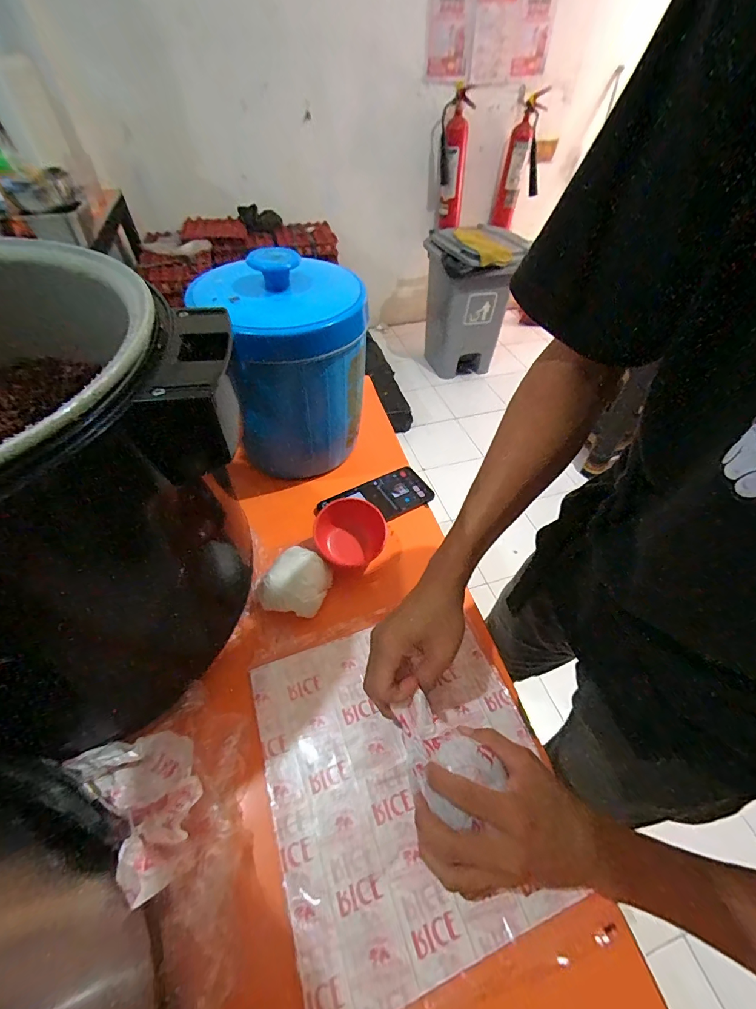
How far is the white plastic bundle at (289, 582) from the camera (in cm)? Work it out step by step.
Opposite edges: (307, 547), (275, 612)
Actual size ≈ 8.4 cm
Size in the image = √((307 - 275)² + (612 - 547)²) = 72 px
Focal length ≈ 410 px
Distance from the camera = focal length × actual size / size in the image = 410 × 8.4 / 72 = 47.8 cm
